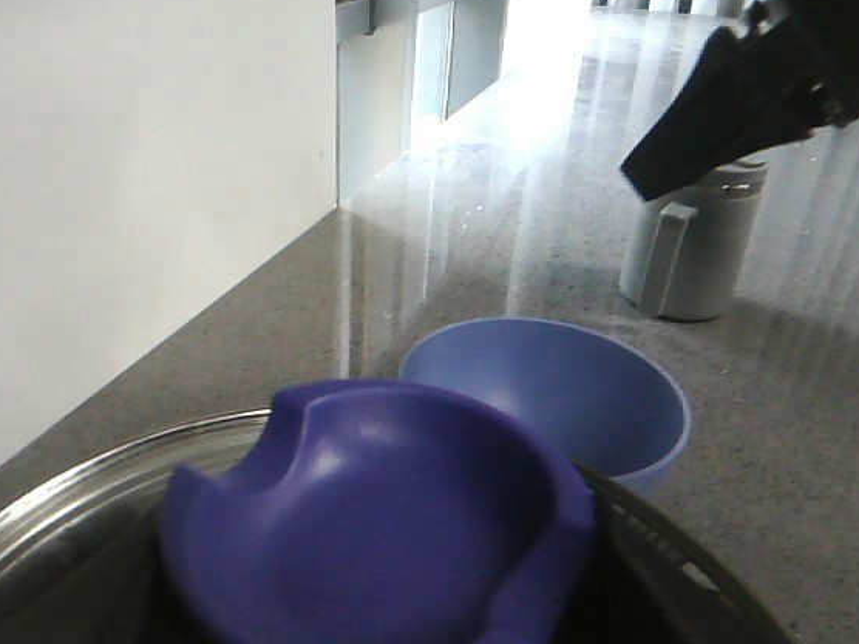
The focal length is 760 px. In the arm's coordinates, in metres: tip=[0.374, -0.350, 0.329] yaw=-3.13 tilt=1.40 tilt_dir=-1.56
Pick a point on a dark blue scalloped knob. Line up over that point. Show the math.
Dark blue scalloped knob: at (379, 553)
Where the gripper would land: (384, 545)
Gap right in the image ≈ -0.001 m
Gap up in the image ≈ -0.010 m
Image right, in the arm's axes = (cos(yaw), sin(yaw)) = (cos(-3.13), sin(-3.13)) = (-1.000, -0.012)
Image up, in the arm's axes = (-sin(yaw), cos(yaw)) = (0.012, -1.000)
Move = gap right * image right + gap up * image up = -0.001 * (-1.000, -0.012) + (-0.010) * (0.012, -1.000) = (0.001, 0.010) m
Goal = tip + move = (0.374, -0.350) + (0.001, 0.010) = (0.375, -0.340) m
Distance to move = sqrt(0.001^2 + 0.010^2) = 0.010 m
Already lined up (within 0.02 m)? 0.010 < 0.02, so yes
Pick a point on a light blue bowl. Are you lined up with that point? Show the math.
Light blue bowl: at (549, 399)
Where the gripper would land: (384, 545)
Gap right in the image ≈ 0.102 m
Gap up in the image ≈ 0.294 m
Image right, in the arm's axes = (cos(yaw), sin(yaw)) = (cos(-3.13), sin(-3.13)) = (-1.000, -0.012)
Image up, in the arm's axes = (-sin(yaw), cos(yaw)) = (0.012, -1.000)
Move = gap right * image right + gap up * image up = 0.102 * (-1.000, -0.012) + 0.294 * (0.012, -1.000) = (-0.098, -0.295) m
Goal = tip + move = (0.374, -0.350) + (-0.098, -0.295) = (0.276, -0.645) m
Distance to move = sqrt((-0.098)^2 + (-0.295)^2) = 0.311 m
Lined up (within 0.02 m)? 0.311 >= 0.02, so no
